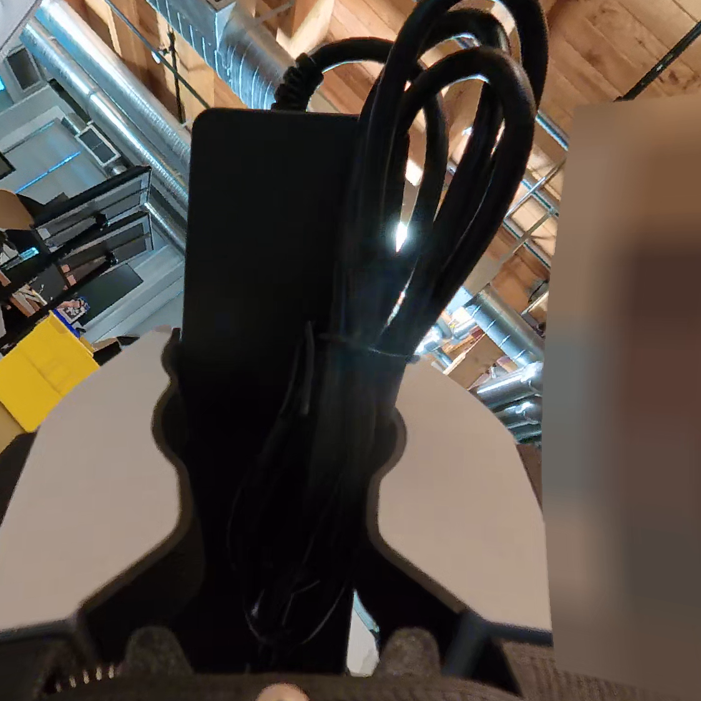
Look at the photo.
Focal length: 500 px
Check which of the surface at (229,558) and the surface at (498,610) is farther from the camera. surface at (229,558)
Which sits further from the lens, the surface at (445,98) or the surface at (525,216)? surface at (525,216)
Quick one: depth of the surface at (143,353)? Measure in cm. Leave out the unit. 11.0
